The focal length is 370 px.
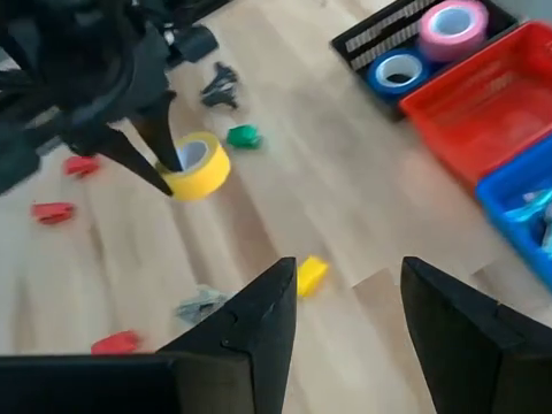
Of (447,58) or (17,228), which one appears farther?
(17,228)

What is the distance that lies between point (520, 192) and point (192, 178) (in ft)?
0.924

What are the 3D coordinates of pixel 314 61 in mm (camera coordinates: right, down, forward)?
(49, -183, 465)

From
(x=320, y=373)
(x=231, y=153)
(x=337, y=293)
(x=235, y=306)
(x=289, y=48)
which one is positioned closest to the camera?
(x=235, y=306)

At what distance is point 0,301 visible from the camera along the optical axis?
1.536 ft

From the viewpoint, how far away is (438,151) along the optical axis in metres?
0.330

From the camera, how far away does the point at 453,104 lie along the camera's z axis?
1.151 feet

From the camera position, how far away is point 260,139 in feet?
1.446

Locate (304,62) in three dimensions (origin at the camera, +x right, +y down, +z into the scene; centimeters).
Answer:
(3.6, -18.3, 47.1)

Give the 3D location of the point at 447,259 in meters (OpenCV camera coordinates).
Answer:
(0.151, 0.046, 0.312)

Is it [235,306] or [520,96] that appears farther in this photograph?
[520,96]

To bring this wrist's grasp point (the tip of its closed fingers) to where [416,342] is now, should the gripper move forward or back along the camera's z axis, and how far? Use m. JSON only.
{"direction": "back", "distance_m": 0.018}

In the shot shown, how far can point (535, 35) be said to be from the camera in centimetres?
32.2

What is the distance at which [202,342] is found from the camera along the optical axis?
0.206 ft

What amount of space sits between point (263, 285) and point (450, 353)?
0.042 meters

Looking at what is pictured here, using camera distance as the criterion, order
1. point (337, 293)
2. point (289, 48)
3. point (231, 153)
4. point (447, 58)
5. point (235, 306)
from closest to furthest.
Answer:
1. point (235, 306)
2. point (337, 293)
3. point (447, 58)
4. point (231, 153)
5. point (289, 48)

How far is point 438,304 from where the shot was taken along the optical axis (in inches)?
2.98

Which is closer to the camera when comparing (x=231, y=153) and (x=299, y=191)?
(x=299, y=191)

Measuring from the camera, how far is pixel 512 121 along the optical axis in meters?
0.337

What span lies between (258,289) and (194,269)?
1.067 feet

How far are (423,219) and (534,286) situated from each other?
0.105 meters

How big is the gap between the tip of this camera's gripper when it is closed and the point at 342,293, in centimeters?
23.6

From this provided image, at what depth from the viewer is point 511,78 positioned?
1.151 ft

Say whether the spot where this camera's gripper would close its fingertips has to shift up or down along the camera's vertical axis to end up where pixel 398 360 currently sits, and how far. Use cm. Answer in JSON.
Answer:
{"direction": "down", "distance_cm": 10.7}

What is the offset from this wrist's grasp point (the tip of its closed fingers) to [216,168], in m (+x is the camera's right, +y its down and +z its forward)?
(-0.072, -0.051, 0.211)

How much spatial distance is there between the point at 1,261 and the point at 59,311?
128mm

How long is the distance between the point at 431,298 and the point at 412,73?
36.3cm
